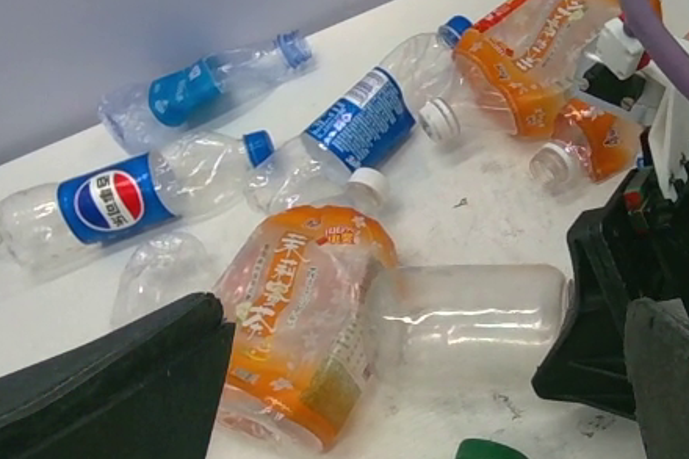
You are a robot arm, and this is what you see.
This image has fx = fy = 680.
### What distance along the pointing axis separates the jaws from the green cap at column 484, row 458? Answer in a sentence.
Moving straight along its axis, the tool tip reaches the level of the green cap at column 484, row 458 after 4.8cm.

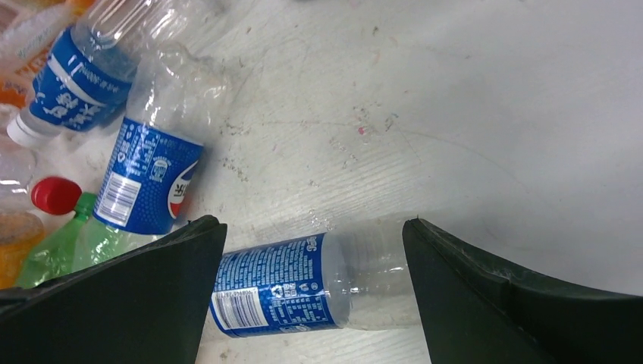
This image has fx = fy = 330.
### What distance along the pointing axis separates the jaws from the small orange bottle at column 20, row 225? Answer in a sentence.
Moving straight along its axis, the tool tip reaches the level of the small orange bottle at column 20, row 225 after 6.8cm.

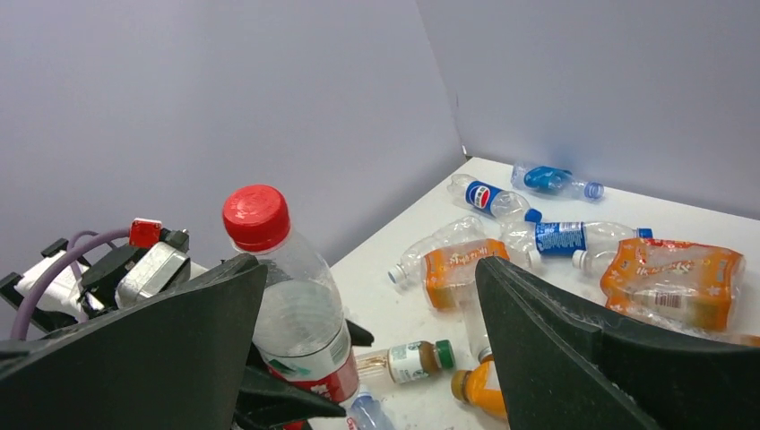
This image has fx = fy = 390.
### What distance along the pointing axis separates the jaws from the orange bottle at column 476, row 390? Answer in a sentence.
Moving straight along its axis, the tool tip reaches the level of the orange bottle at column 476, row 390 after 6.1cm.

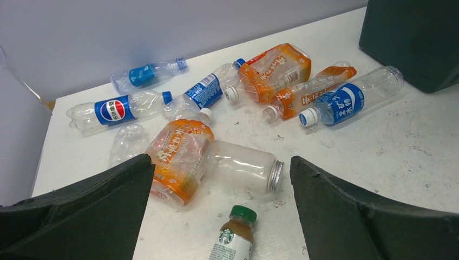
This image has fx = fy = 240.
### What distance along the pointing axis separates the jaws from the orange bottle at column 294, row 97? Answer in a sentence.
Moving straight along its axis, the tool tip reaches the level of the orange bottle at column 294, row 97 after 26.3cm.

